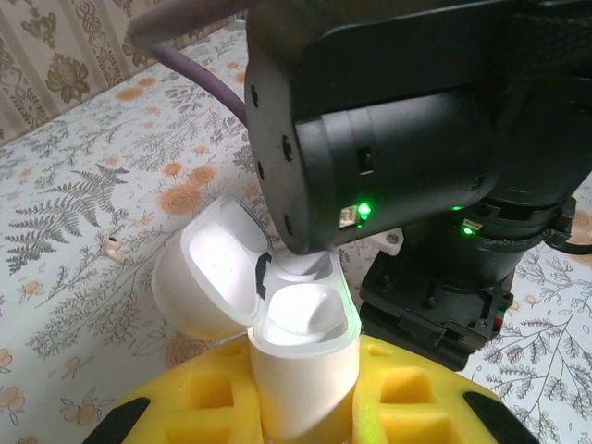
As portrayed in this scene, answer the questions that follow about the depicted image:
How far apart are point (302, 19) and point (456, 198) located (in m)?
0.06

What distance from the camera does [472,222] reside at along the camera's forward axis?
0.465ft

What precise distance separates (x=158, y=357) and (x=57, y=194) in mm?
244

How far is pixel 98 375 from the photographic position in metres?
0.26

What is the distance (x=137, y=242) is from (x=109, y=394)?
0.14 meters

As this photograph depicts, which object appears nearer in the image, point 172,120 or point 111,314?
point 111,314

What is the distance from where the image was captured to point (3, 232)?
0.36 m

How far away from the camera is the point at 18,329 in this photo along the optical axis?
11.30 inches

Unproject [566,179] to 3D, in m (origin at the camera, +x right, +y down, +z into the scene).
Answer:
(0.091, -0.015, 0.122)

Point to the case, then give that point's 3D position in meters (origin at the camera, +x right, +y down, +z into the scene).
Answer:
[298,375], at (0.000, 0.025, 0.059)

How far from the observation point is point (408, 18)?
0.229ft

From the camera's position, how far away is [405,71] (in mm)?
77

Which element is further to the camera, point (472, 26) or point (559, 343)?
point (559, 343)

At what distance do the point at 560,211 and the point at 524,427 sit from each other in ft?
0.39

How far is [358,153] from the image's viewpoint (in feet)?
0.27

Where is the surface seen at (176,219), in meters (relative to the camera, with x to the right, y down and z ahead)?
(-0.125, -0.003, 0.367)

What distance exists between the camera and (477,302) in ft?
0.55

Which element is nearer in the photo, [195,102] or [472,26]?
[472,26]
